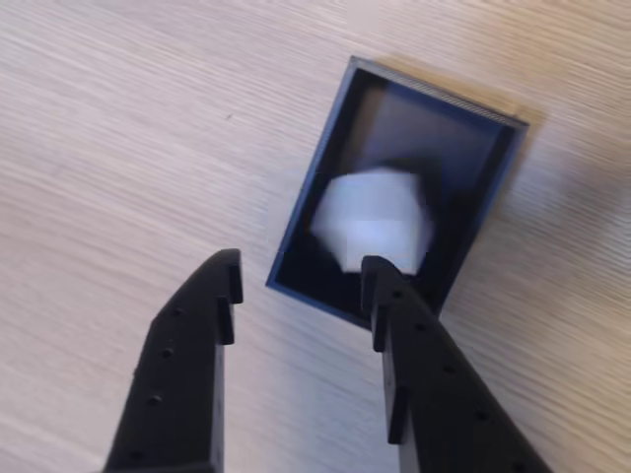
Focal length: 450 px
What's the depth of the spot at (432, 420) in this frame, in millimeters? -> The spot at (432, 420) sits about 68 millimeters away.
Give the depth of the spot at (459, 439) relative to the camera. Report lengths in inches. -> It's 2.5 inches away.
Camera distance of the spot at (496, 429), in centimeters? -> Its depth is about 6.4 centimeters.
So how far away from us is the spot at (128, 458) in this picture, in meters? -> The spot at (128, 458) sits about 0.059 meters away.
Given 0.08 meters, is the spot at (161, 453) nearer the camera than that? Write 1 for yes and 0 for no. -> 1
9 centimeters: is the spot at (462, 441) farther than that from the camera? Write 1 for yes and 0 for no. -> 0
